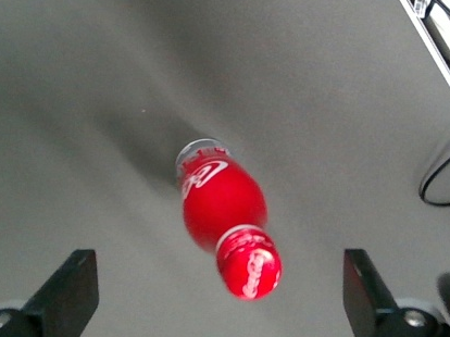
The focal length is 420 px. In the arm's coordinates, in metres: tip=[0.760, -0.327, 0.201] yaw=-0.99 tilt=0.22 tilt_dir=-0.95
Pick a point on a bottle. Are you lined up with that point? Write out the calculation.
Bottle: at (224, 204)
Spot straight below the gripper: (189, 181)
Offset right in the picture ≈ 0.016 m
Offset up in the picture ≈ -0.005 m
Picture right, in the arm's axes = (cos(yaw), sin(yaw)) = (cos(-0.99), sin(-0.99)) = (0.549, -0.836)
Picture up, in the arm's axes = (-sin(yaw), cos(yaw)) = (0.836, 0.549)
Move = offset right × picture right + offset up × picture up = 0.016 × (0.549, -0.836) + (-0.005) × (0.836, 0.549) = (0.005, -0.016) m
Goal = tip + move = (0.760, -0.327) + (0.005, -0.016) = (0.765, -0.343) m
Length of the move = √(0.005² + (-0.016)²) = 0.017 m
Lined up (within 0.02 m)? 0.017 < 0.02, so yes
